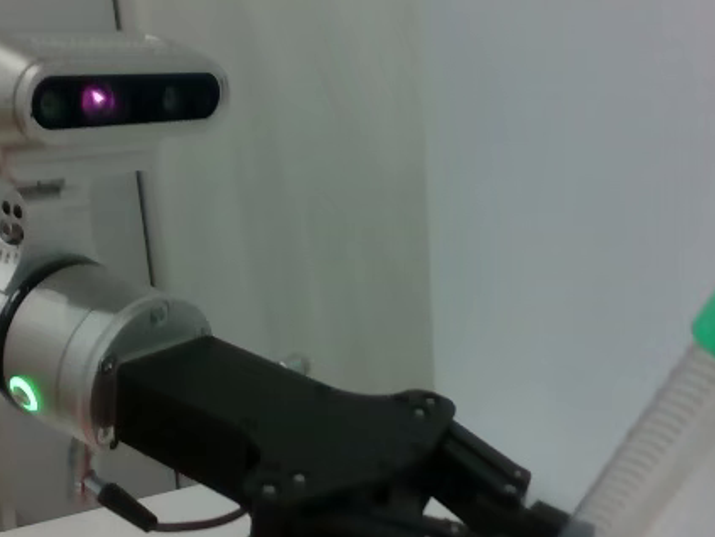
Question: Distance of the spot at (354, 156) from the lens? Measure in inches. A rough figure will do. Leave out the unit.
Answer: 52

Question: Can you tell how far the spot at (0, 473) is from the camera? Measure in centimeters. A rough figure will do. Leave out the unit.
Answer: 223

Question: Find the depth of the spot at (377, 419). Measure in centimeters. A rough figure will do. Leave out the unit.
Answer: 27

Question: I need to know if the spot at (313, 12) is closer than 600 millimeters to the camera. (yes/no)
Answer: no

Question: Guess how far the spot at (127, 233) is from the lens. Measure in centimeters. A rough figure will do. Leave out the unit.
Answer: 218

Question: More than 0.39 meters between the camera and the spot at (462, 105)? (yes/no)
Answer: yes

